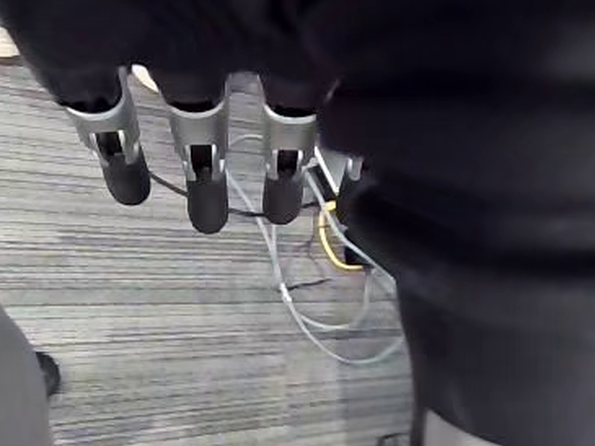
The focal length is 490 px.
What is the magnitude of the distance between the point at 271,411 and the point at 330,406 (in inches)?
3.63

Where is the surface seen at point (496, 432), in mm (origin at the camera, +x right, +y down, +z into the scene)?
(30, 32, 72)

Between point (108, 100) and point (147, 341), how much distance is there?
537 millimetres

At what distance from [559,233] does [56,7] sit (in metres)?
0.072

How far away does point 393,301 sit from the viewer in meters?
0.786

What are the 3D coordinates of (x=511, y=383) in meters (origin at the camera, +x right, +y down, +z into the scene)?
(0.029, 0.022, 0.068)

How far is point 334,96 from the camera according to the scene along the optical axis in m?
0.066

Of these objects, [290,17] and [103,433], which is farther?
[103,433]

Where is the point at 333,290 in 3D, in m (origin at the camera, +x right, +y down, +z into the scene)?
(0.054, 0.106, 0.746)

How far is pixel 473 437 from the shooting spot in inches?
2.94

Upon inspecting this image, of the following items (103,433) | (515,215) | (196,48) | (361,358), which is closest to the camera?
(515,215)

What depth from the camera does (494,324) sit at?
6.4 centimetres

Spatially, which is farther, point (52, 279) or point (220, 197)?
point (52, 279)

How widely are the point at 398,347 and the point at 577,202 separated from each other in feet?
2.466

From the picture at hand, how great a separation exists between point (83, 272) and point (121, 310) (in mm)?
66

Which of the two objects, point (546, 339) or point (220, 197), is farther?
point (220, 197)

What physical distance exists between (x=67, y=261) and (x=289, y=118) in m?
0.536

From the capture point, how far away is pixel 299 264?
2.412ft

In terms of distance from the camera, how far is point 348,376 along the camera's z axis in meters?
0.707

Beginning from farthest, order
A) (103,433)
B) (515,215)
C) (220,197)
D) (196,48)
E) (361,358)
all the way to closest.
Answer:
(361,358), (103,433), (220,197), (196,48), (515,215)

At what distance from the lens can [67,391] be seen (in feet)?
1.771

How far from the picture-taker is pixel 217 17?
0.069 metres

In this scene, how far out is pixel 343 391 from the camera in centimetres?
69.7
